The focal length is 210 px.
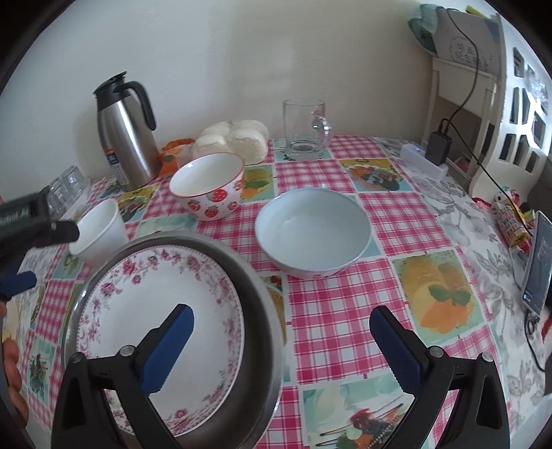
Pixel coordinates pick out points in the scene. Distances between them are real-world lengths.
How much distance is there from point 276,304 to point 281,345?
83 mm

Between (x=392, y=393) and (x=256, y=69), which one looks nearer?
(x=392, y=393)

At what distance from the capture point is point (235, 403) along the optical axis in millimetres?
112

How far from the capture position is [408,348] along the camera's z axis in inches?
2.63

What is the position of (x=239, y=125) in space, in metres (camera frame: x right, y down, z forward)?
(-0.083, -0.244, 0.383)

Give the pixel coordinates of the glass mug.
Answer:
[305,130]

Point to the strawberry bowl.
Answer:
(207, 190)

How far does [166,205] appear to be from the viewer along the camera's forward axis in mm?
341

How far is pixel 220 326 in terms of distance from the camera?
0.165 meters

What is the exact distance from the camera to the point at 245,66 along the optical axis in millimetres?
376

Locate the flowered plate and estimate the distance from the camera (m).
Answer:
[155, 297], 0.192 m

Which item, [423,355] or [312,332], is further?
[312,332]

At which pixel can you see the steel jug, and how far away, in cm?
(126,135), 32.2 cm

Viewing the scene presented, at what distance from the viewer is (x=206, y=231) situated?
290mm

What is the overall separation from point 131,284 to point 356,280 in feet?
0.826

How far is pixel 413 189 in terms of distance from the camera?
326 mm

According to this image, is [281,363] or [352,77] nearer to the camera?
[281,363]

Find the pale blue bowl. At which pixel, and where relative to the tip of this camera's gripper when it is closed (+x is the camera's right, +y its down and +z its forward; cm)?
[312, 237], offset (3.5, -4.4, 10.7)

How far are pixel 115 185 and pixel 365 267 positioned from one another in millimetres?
628

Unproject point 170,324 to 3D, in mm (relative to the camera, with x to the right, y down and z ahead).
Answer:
(-51, 37, 84)

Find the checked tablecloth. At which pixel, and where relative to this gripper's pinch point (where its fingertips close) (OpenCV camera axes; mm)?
(344, 332), offset (62, 50, 59)

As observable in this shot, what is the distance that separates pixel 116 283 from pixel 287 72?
1.803 feet

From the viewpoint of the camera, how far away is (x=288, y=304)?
0.701 feet
